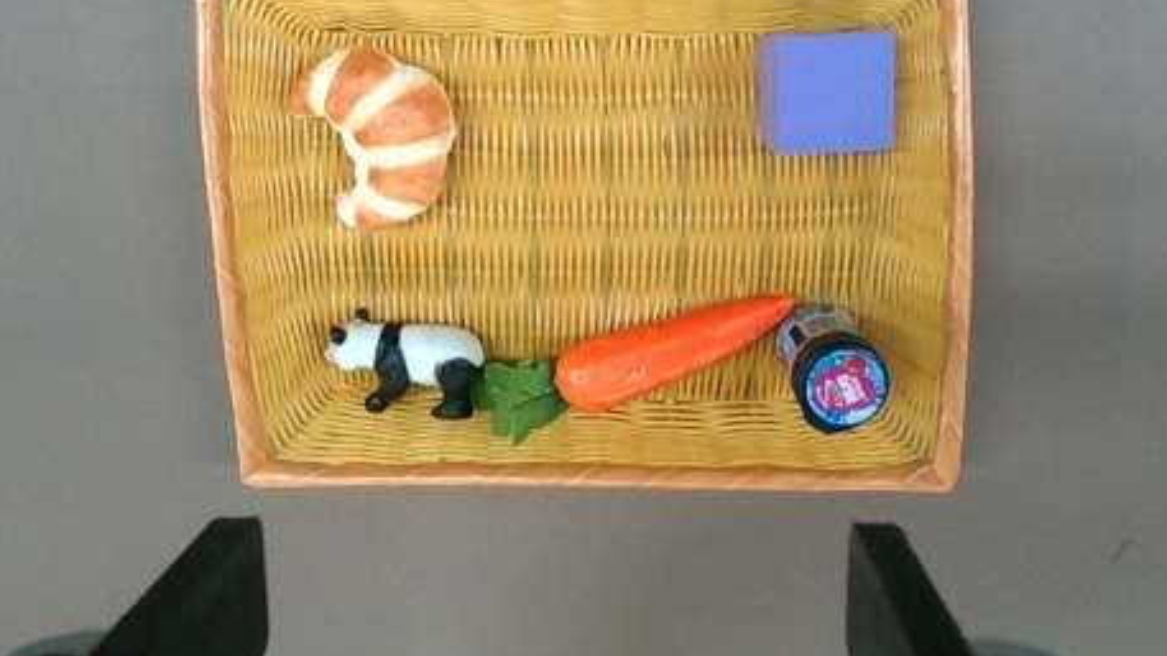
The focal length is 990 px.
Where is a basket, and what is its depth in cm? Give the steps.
Location: (614, 197)
Edges: (213, 223), (971, 223)
Apparent size = 971 - 213 = 758 px
True size: about 39.9 cm
Distance from the camera = focal length * true size / apparent size = 990 * 39.9 / 758 = 52.1 cm
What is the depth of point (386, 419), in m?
0.575
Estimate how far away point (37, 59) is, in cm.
57.4
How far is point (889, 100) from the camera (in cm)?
50.8
